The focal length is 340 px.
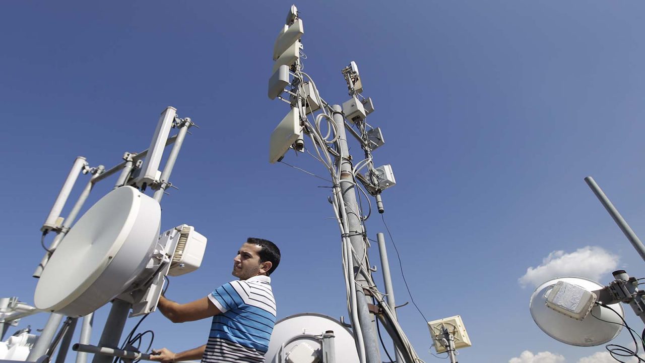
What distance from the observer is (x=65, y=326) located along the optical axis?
80.8 inches

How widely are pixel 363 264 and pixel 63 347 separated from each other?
224 centimetres

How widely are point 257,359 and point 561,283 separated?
4399 mm

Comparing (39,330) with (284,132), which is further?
(39,330)

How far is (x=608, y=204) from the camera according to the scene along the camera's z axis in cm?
500

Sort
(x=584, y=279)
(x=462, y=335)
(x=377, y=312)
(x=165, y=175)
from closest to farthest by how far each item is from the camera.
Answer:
(x=377, y=312) → (x=165, y=175) → (x=584, y=279) → (x=462, y=335)

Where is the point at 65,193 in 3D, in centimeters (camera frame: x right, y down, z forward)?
(-409, 20, 539)

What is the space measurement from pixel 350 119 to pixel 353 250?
2.60m

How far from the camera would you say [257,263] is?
2.23 m

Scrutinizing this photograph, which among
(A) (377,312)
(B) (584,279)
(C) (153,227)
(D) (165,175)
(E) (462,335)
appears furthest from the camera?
(E) (462,335)

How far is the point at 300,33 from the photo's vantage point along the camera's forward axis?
4.80 meters

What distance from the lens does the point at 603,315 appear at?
425cm

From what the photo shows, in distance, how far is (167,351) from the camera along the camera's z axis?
1.91m

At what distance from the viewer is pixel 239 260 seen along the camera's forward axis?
7.28ft

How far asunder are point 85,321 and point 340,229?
3.28 meters

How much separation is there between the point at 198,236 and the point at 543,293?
4.80 metres

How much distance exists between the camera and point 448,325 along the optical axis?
19.9 feet

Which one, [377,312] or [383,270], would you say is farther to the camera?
[383,270]

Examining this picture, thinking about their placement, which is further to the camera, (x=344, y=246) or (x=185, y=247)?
(x=344, y=246)

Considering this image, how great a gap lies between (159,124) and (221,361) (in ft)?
7.80

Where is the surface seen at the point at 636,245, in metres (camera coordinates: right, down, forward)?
(4.25, 0.87, 4.58)

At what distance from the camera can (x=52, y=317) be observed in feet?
13.4

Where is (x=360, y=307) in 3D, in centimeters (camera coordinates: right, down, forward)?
(31, 103, 277)
